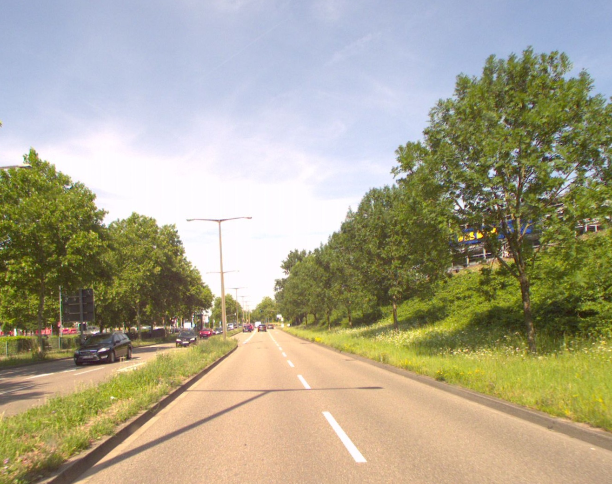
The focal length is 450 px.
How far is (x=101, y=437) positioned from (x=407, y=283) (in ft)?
75.5

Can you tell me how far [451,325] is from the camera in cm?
2551

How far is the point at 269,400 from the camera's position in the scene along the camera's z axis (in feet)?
28.9

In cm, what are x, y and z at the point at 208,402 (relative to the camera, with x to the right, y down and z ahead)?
(-201, 319, 861)

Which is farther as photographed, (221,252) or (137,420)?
(221,252)

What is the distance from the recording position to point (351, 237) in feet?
97.2

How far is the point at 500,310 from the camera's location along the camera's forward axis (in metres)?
21.5

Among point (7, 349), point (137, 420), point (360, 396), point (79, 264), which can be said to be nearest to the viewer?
point (137, 420)

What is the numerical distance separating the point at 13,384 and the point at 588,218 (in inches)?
698

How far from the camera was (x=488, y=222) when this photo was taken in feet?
54.4

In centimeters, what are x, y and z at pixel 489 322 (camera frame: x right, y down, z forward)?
(858, 388, 2223)

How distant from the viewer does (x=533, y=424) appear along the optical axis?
684cm

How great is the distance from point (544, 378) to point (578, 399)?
9.04ft

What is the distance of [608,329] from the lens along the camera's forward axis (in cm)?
1438

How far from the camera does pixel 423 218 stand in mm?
13783

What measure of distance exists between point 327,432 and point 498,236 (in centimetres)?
1315

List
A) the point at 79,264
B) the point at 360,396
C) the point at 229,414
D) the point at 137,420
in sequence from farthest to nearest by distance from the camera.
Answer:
1. the point at 79,264
2. the point at 360,396
3. the point at 229,414
4. the point at 137,420

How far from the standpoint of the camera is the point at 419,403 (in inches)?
334

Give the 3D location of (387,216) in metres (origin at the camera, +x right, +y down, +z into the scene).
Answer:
(2.55, -0.74, 15.59)

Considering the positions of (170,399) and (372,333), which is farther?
(372,333)

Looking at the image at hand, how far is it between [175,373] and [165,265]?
135ft

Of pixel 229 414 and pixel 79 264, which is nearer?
pixel 229 414

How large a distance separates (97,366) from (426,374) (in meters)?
15.0
